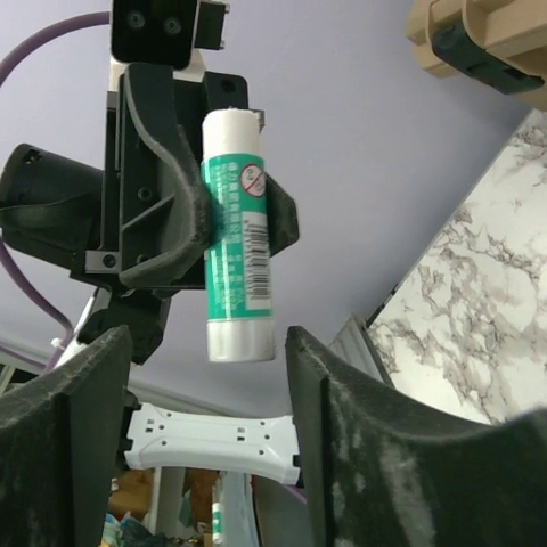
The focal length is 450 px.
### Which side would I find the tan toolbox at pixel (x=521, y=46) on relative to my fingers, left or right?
To center on the tan toolbox at pixel (x=521, y=46), the arm must translate right.

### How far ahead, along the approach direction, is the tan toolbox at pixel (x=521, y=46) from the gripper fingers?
The forward offset of the tan toolbox at pixel (x=521, y=46) from the gripper's fingertips along the gripper's pointing direction is 311 mm.

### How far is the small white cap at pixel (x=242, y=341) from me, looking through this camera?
The camera is separated from the small white cap at pixel (x=242, y=341) by 125 mm.

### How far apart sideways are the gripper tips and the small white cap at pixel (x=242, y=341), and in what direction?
The lateral offset of the small white cap at pixel (x=242, y=341) from the gripper fingertips is 11 mm to the right.

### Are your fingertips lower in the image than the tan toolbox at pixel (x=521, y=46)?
Yes.

